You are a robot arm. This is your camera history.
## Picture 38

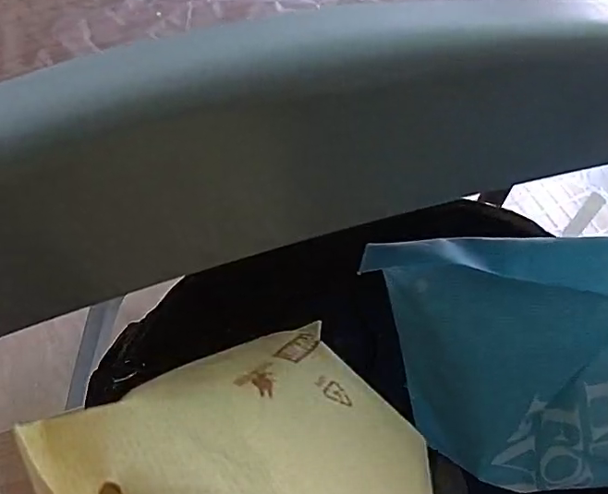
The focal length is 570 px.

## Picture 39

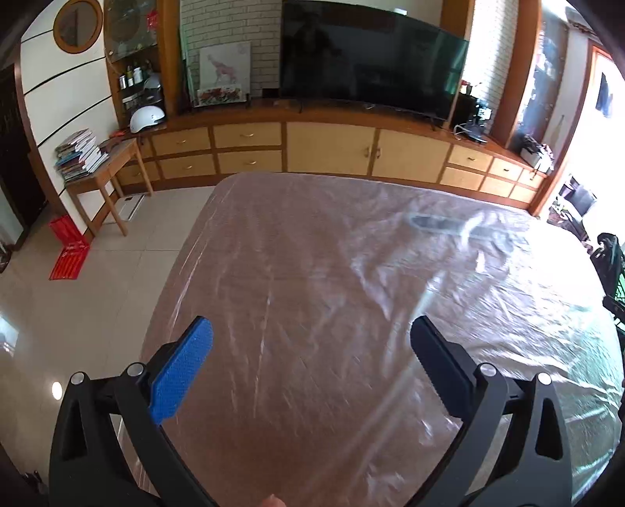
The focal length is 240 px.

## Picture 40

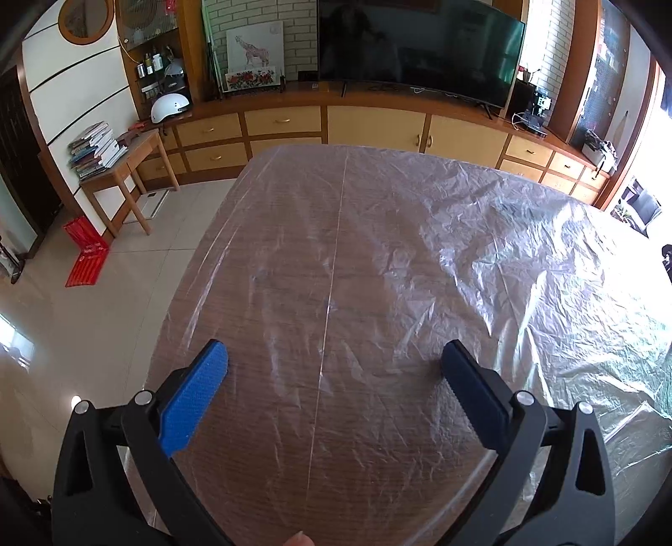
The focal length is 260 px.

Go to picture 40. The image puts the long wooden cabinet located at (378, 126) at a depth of 49 in.
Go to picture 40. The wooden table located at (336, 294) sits 5 in from the camera.
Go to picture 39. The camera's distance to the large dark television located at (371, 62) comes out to 43 in.
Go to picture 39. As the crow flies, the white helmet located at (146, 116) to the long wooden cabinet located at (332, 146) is 51 in.
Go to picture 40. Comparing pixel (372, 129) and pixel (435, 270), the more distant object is pixel (372, 129).
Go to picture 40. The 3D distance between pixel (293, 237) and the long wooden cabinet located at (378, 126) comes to 54 in.
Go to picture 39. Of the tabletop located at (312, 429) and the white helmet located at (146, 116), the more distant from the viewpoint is the white helmet.
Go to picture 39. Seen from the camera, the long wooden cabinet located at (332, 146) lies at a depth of 55 in.
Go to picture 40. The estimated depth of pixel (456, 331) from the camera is 5 in.
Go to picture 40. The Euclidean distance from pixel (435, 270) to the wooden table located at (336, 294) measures 2 in.
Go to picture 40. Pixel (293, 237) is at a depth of 6 in.
